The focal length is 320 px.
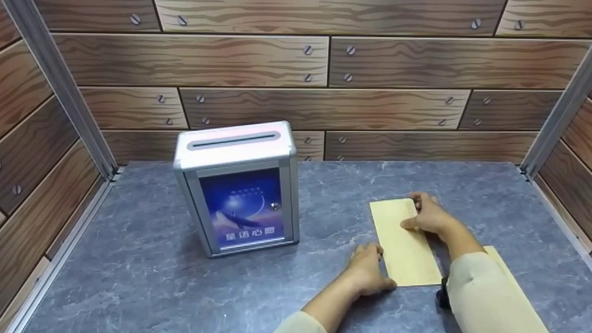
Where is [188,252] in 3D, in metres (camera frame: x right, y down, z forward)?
(-0.228, 0.184, 0.711)

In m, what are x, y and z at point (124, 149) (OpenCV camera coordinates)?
(-0.468, -0.048, 0.906)

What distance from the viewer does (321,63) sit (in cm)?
71.0

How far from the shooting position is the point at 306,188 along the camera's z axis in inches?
32.89

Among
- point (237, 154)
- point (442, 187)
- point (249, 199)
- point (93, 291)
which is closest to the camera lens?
point (237, 154)

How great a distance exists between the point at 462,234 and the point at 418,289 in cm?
14.1

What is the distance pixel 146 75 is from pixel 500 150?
0.951 m

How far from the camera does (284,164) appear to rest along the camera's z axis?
0.549 m

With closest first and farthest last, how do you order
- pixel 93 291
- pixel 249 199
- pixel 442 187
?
1. pixel 249 199
2. pixel 93 291
3. pixel 442 187

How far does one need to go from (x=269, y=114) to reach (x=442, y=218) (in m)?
0.470

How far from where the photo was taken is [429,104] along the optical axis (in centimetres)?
77.8

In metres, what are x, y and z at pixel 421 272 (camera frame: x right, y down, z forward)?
(0.258, 0.218, 0.654)

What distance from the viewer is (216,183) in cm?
55.3

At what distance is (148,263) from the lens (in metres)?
0.698

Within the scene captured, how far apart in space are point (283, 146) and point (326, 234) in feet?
0.922

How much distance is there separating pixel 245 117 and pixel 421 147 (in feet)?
1.593

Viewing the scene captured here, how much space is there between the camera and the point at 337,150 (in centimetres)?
88.7

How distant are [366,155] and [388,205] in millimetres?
171

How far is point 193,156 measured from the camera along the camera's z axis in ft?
1.732

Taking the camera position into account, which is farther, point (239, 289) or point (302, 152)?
point (302, 152)

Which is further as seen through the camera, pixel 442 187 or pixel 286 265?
pixel 442 187

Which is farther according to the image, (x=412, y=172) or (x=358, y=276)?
(x=412, y=172)

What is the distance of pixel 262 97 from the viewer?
30.50 inches
